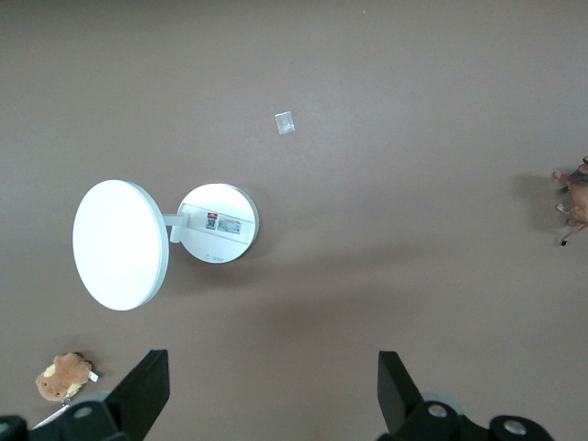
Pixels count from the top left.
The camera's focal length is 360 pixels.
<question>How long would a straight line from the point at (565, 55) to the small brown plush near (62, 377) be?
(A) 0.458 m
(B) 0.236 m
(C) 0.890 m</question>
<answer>C</answer>
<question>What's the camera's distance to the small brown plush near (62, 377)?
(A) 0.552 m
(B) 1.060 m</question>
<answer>A</answer>
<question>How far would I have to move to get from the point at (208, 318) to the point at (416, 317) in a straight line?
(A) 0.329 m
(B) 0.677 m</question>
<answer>A</answer>
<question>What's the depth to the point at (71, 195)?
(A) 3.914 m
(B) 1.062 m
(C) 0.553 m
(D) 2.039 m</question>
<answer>C</answer>
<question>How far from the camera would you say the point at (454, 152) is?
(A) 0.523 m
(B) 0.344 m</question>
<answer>A</answer>
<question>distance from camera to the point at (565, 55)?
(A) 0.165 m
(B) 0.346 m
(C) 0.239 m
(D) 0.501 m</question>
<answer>D</answer>
